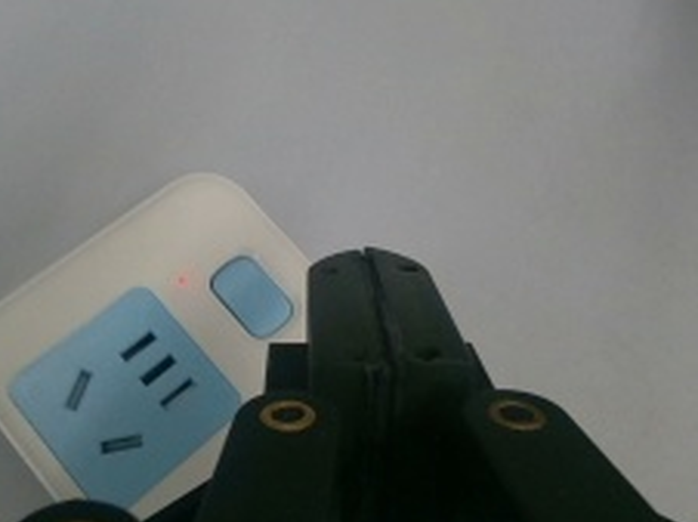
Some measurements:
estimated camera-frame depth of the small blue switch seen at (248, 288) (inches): 6
